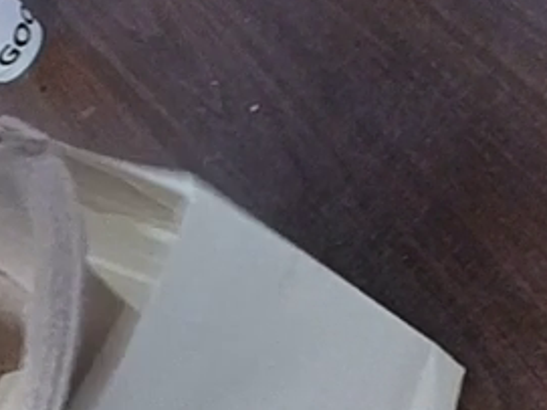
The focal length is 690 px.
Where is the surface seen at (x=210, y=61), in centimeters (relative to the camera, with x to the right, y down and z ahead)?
(-4.4, -9.8, 46.6)

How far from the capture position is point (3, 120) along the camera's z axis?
54.0 centimetres

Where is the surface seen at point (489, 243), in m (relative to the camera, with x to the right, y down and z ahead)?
(0.114, 0.019, 0.349)

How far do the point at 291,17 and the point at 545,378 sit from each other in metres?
0.28

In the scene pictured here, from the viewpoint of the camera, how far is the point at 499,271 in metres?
0.34

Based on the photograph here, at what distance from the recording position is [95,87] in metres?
0.50

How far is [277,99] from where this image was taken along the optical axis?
433 mm

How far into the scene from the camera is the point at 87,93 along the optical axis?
0.51 m

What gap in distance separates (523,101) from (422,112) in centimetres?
5.9

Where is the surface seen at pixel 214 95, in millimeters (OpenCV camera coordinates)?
(-40, -73, 455)

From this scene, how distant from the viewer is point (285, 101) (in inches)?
16.94

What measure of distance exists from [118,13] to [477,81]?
0.952 feet

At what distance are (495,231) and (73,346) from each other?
0.969ft

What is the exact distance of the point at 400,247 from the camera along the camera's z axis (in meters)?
0.37

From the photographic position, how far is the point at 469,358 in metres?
0.33

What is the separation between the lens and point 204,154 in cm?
44.2
